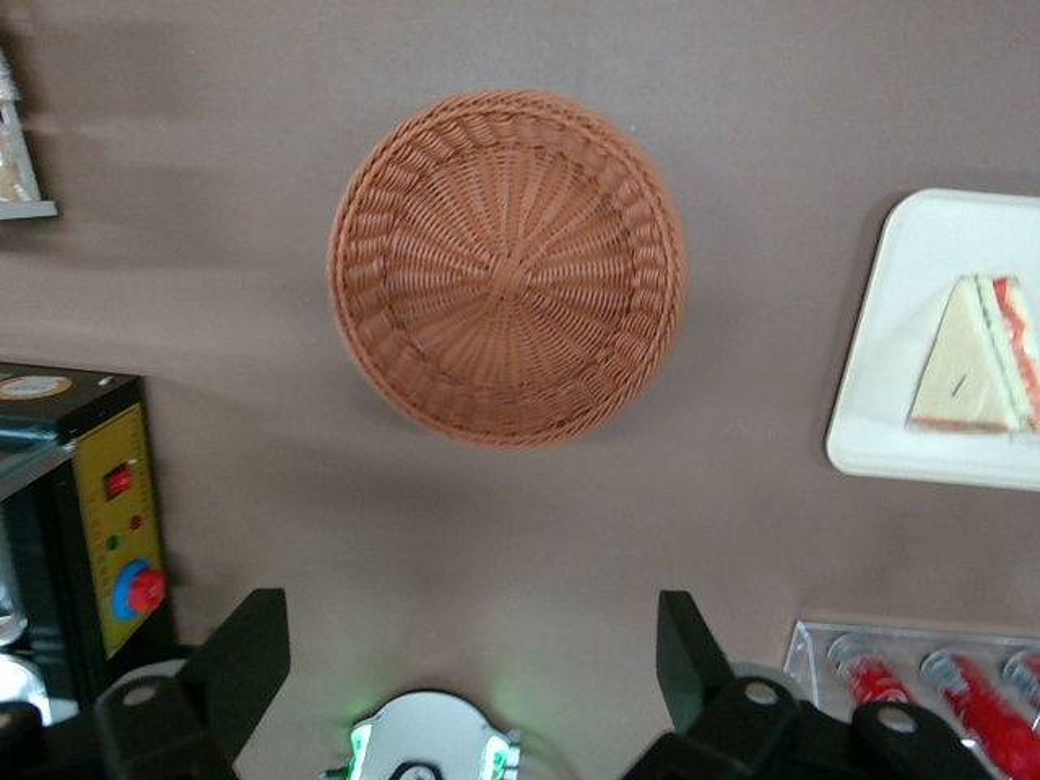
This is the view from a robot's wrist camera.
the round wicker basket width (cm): 29
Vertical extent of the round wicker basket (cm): 6
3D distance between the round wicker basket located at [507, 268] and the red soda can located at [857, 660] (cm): 55
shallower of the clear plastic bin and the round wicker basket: round wicker basket
